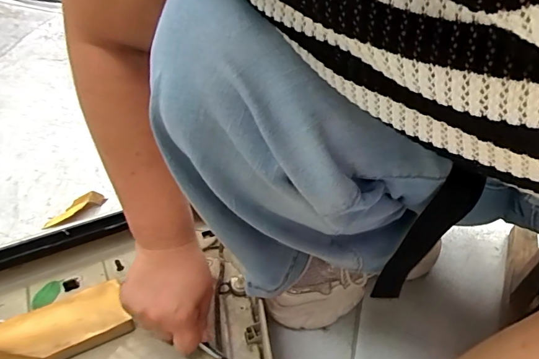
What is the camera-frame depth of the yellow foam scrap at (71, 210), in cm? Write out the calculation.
Edge pixels: (42, 227), (105, 197)
Physical span parallel to the image plane ≈ 10.2 cm
Span in the image = √((105 - 42)² + (227 - 197)²) = 70 px
Focal length ≈ 410 px
Depth = focal length × physical span / span in the image = 410 × 10.2 / 70 = 59.7 cm
